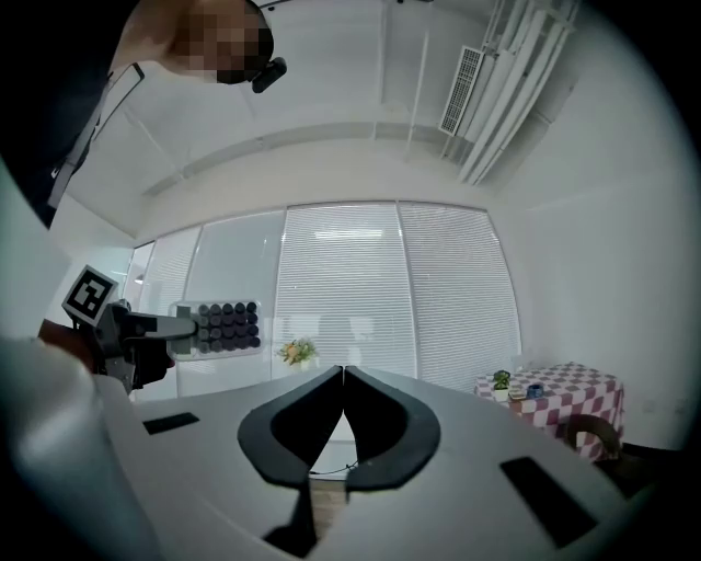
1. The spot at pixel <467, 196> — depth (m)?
1.444 m.
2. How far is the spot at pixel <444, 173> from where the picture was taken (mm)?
1532 mm.
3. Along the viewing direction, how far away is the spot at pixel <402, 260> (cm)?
127.7 cm.
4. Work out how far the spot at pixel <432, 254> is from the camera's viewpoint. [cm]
128.3 cm.
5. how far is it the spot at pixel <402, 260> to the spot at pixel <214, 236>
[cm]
181.5 cm.
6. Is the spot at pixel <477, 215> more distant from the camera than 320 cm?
Nope.
